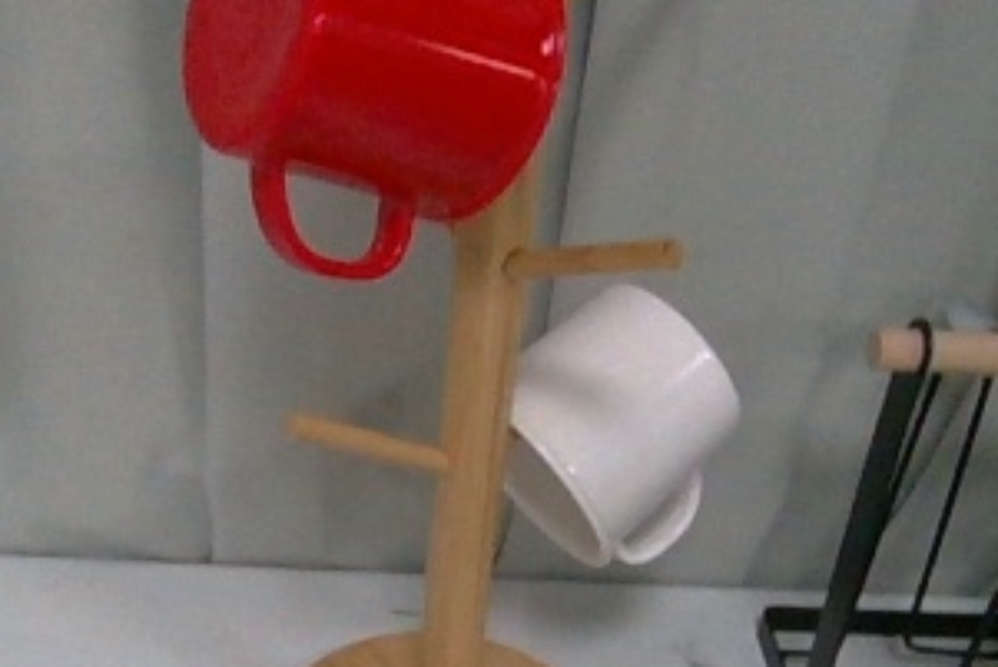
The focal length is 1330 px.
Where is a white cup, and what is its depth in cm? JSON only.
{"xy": [621, 403], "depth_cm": 40.9}
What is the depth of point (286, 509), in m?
0.548
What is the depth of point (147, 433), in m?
0.523
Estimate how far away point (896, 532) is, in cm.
53.3
